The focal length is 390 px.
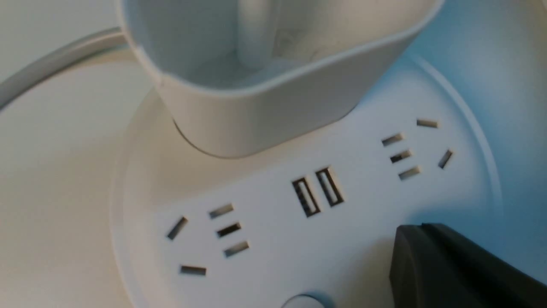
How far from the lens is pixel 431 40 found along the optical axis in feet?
0.461

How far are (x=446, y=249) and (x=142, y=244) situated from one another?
8.3 cm

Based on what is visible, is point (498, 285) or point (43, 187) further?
point (43, 187)

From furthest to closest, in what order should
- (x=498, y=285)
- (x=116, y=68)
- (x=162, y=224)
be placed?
(x=116, y=68), (x=162, y=224), (x=498, y=285)

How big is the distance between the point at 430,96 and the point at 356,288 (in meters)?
0.067

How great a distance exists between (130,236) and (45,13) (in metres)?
0.084

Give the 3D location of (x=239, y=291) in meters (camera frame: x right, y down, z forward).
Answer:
(-0.010, 0.037, 0.107)

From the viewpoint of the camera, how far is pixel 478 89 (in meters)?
0.139

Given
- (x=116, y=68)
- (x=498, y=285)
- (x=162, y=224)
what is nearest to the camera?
(x=498, y=285)

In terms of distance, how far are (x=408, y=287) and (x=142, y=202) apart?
7.7 centimetres

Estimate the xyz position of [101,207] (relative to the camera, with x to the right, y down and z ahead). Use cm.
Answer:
(-5.6, 1.6, 12.5)

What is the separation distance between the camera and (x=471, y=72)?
0.460 ft

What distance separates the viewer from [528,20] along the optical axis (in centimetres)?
14.5

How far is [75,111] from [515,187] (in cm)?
15.2

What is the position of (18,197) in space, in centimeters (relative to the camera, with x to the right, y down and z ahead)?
(-8.2, 1.2, 12.4)

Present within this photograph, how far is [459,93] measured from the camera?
0.452 feet

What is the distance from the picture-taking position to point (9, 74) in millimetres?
130

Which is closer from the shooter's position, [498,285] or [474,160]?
[498,285]

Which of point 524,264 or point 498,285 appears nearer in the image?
point 498,285

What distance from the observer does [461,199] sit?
12.1 cm

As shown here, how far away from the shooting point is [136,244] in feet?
0.367

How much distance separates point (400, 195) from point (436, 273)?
31 millimetres

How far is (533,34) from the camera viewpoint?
14.4cm
